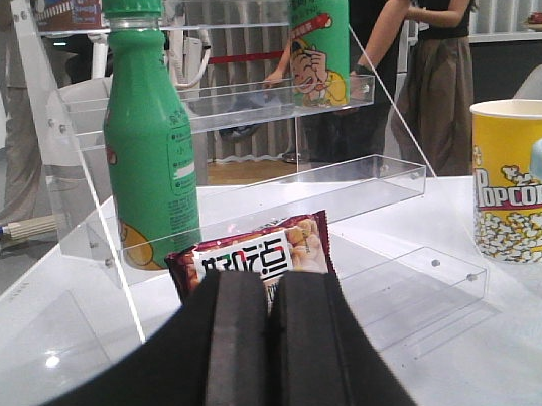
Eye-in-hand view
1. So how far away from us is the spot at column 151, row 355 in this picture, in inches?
Close to 3.1 inches.
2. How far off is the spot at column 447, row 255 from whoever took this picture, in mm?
It's about 616 millimeters away.
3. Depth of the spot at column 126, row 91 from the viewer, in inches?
The camera is 14.0 inches from the spot at column 126, row 91.
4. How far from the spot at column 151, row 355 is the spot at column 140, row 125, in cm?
About 29.6 centimeters.
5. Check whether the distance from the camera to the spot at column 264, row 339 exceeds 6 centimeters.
Yes
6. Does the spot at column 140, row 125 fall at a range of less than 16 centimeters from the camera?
No
